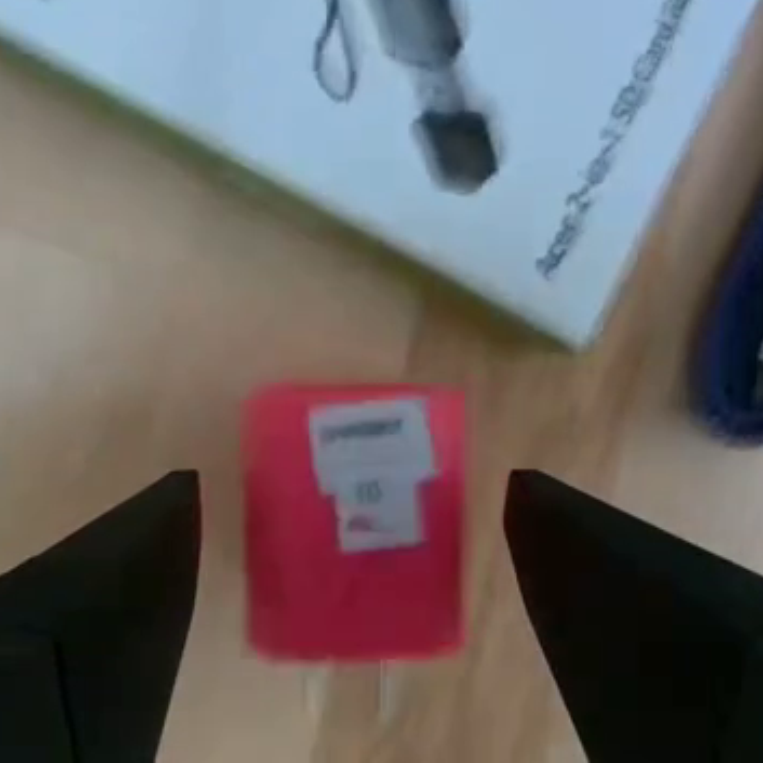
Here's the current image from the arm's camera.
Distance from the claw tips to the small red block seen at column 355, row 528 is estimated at 12 millimetres.
